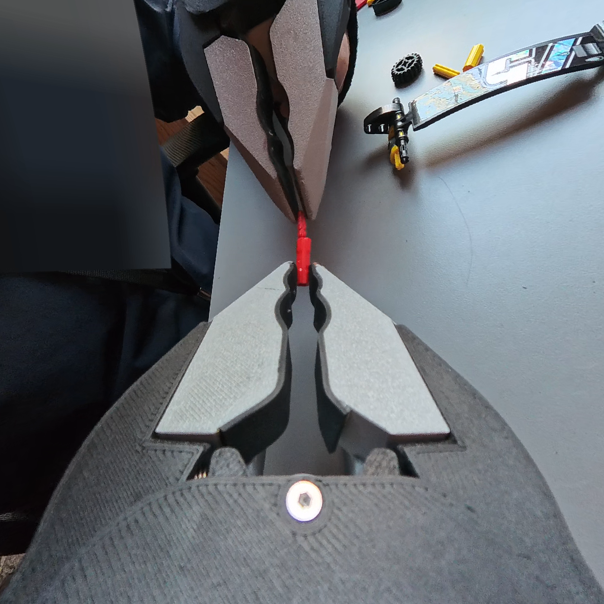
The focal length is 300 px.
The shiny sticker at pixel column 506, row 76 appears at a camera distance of 14.3 centimeters.
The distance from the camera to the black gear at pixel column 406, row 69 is 20.3 centimeters.
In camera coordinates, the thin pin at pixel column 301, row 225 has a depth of 15.6 centimeters.
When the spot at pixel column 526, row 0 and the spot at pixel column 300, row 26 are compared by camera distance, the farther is the spot at pixel column 526, row 0.
